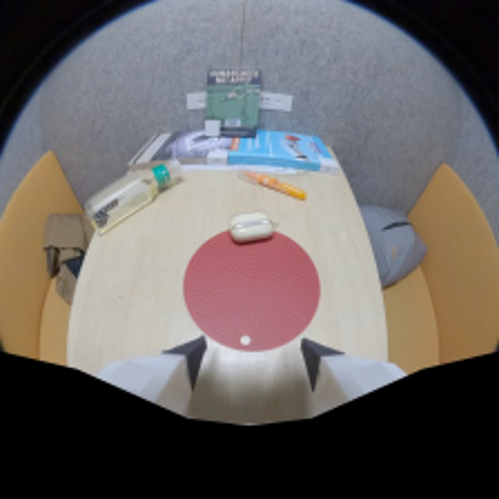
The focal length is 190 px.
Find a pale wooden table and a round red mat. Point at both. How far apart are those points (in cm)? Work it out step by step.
Pale wooden table: pixel (123, 301), depth: about 21.5 cm
Round red mat: pixel (252, 290), depth: about 23.5 cm
Gap across the image: about 17.4 cm
Depth gap = 23.5 - 21.5 = 2.0 cm
Distance = sqrt(gap across the image^2 + depth gap^2) = sqrt(17.4^2 + 2.0^2) = 17.5 cm
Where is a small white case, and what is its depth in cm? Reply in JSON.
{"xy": [250, 228], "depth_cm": 26.0}
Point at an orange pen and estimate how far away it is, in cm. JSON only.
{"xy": [275, 186], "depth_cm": 34.4}
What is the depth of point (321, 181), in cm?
39.0
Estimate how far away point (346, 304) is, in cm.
23.0
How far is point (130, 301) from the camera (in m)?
0.216
